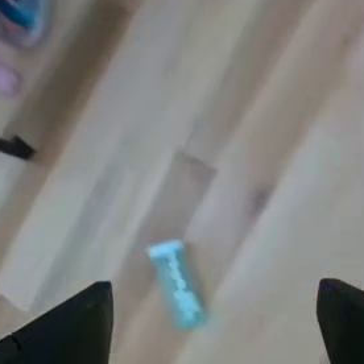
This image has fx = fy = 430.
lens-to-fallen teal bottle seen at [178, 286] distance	31.6 centimetres.
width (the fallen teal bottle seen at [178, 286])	2.5 centimetres.
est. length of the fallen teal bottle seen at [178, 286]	6.6 centimetres.
